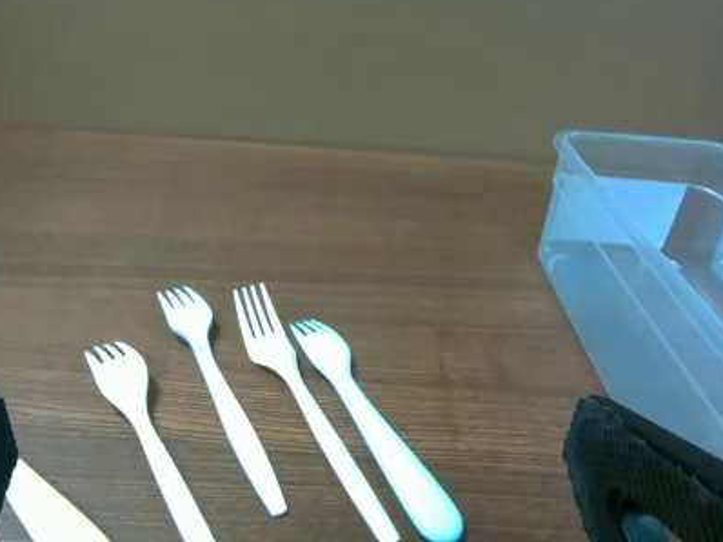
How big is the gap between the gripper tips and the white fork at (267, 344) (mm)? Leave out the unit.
262
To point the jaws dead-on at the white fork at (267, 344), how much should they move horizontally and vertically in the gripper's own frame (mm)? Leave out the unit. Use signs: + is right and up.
-16, -152
